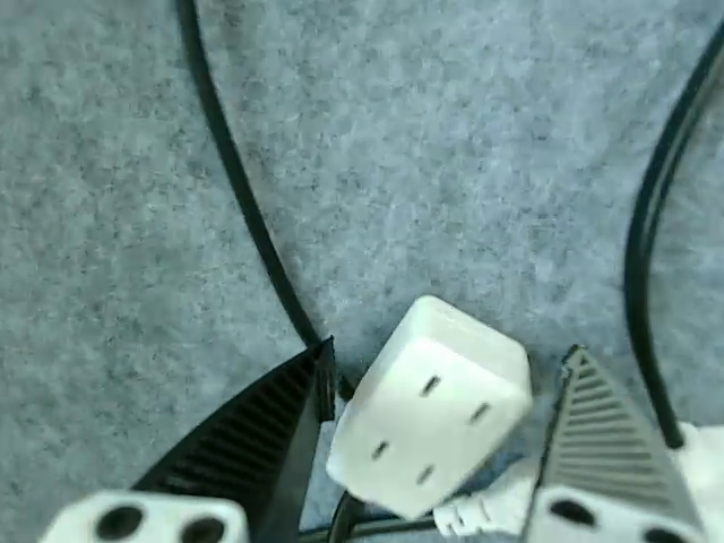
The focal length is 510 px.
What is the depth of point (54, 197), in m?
0.150
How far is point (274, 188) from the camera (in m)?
0.131
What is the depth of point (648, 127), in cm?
10.6
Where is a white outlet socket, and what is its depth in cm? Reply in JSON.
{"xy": [436, 412], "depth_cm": 12.3}
